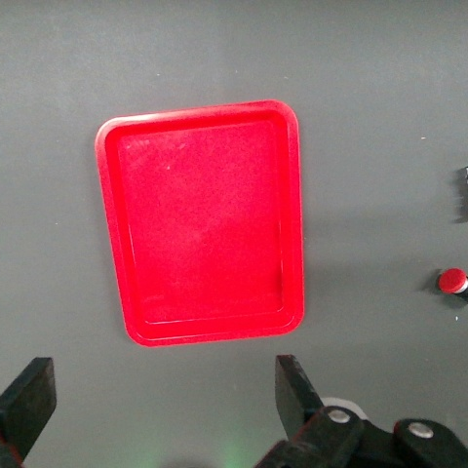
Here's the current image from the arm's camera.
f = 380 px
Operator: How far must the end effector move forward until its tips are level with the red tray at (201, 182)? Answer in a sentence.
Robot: For the fingertips to be even with the red tray, the arm must advance 378 mm.
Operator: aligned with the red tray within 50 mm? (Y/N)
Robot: N
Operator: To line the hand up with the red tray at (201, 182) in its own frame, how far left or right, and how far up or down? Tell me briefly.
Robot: It's 25 mm to the right and 107 mm up.
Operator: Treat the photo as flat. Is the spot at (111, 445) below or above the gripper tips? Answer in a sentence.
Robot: The spot at (111, 445) appears below the gripper tips in the photo.
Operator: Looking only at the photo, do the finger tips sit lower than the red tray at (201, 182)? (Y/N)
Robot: Y.
